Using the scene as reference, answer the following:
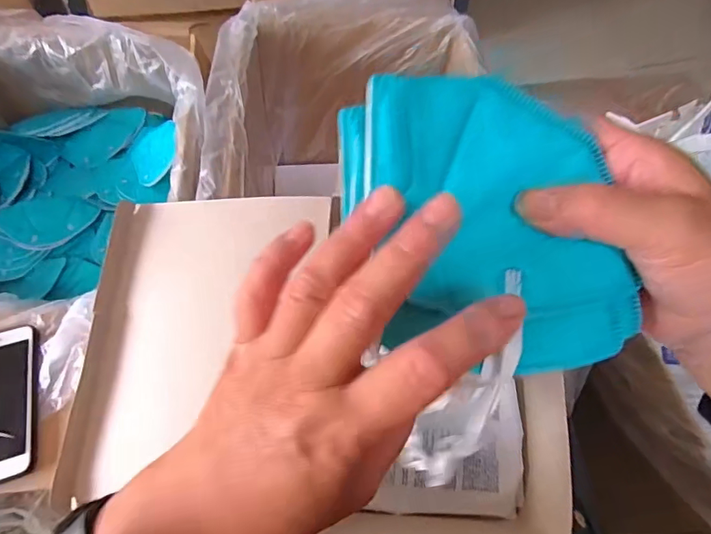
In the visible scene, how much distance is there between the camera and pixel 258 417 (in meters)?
0.176

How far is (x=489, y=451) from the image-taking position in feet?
1.366

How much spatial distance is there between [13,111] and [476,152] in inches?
41.54

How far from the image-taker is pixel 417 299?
0.650ft

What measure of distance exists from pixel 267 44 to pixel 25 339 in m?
0.669

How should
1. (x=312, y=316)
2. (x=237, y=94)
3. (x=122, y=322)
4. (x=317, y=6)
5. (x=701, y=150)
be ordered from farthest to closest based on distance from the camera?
(x=317, y=6) → (x=237, y=94) → (x=701, y=150) → (x=122, y=322) → (x=312, y=316)

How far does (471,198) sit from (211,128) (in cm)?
57.2

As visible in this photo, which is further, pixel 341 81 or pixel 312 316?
pixel 341 81

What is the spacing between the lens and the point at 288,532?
0.554 ft

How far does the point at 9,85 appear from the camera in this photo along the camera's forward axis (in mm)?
885

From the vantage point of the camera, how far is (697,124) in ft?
2.054

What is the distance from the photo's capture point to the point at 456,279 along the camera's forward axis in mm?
201

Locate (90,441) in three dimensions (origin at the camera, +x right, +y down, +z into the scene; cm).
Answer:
(-21.4, 14.0, 36.8)

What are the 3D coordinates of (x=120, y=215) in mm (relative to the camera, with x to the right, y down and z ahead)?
(-213, -47, 414)

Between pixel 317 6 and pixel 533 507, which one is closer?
pixel 533 507

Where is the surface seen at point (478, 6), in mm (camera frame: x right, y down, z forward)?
(620, -1315, 2307)

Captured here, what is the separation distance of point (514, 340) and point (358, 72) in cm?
88.6

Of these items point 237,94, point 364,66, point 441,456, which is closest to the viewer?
point 441,456

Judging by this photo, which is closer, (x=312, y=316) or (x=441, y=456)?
(x=312, y=316)

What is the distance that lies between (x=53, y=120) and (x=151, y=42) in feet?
1.134

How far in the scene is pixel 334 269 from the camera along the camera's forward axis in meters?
0.166

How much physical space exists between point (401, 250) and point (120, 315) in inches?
12.74

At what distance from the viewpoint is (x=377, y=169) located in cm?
19.6
